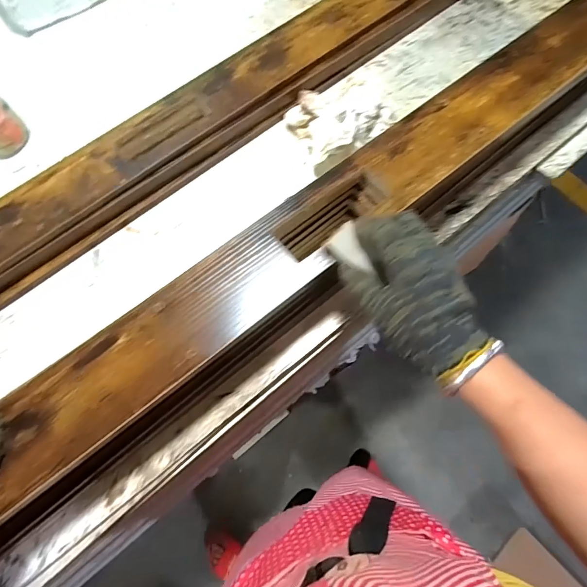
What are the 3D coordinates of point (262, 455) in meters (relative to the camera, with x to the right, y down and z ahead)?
(-0.100, 0.528, 1.258)

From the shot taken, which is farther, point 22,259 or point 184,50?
point 184,50

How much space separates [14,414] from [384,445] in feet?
3.885

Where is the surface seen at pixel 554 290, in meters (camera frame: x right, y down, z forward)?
(0.960, -0.010, 1.424)

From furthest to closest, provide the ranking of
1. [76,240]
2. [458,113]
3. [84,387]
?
[76,240]
[458,113]
[84,387]

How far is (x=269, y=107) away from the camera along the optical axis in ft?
1.778

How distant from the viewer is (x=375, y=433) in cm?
131.5

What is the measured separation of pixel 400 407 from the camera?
1.263m

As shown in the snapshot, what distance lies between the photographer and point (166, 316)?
361 mm

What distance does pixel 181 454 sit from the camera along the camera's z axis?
408 mm

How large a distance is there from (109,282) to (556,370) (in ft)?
4.968

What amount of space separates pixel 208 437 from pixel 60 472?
142 mm

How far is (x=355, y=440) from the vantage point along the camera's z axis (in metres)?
1.333

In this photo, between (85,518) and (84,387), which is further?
(85,518)

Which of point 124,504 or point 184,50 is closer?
point 124,504

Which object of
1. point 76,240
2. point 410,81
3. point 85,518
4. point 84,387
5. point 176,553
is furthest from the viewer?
point 176,553

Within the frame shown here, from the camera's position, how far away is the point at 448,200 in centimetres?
49.3

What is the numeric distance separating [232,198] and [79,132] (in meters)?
0.284

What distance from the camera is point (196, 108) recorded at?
52.7cm

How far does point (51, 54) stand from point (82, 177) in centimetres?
33.6

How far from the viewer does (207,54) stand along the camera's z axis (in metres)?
0.656

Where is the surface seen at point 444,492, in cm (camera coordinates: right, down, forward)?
(47.4, 62.5, 121.0)

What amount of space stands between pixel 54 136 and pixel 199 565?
1.425 m
